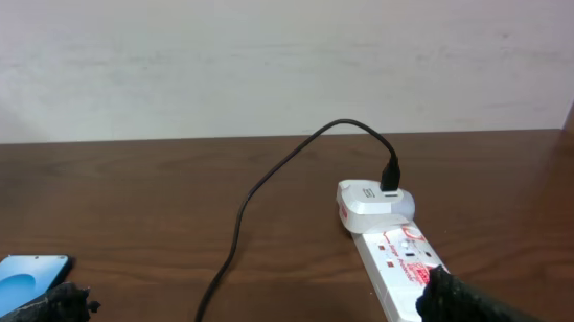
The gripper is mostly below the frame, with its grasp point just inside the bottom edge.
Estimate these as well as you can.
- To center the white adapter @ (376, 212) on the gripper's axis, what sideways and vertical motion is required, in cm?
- Right: 12.5 centimeters, then down: 8.6 centimeters
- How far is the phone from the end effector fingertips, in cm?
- 31.7 centimeters
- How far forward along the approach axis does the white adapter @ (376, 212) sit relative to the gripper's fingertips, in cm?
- 21.4 centimeters
